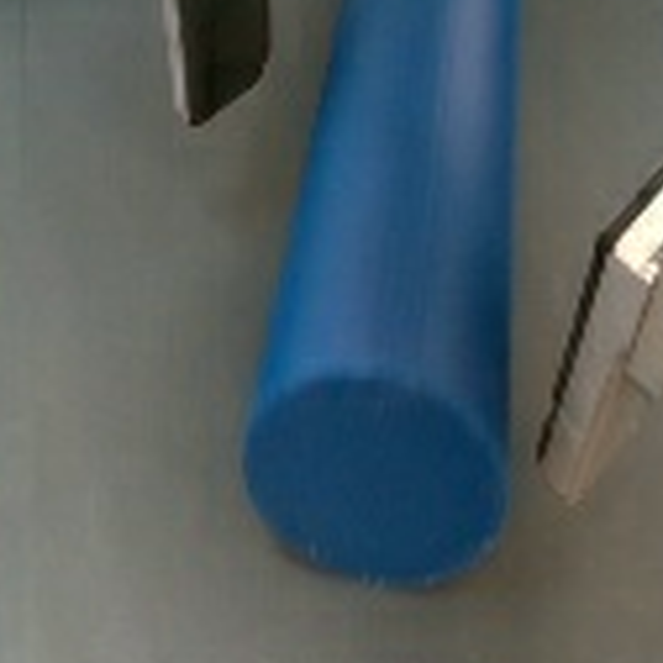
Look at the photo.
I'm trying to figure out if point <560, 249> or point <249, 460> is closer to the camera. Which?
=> point <249, 460>
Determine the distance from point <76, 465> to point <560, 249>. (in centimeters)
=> 10.7 centimetres
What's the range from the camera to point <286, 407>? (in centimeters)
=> 11.4 centimetres
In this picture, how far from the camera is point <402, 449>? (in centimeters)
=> 11.7 centimetres
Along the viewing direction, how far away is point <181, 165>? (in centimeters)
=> 19.7 centimetres
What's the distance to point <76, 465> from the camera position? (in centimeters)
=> 15.0 centimetres
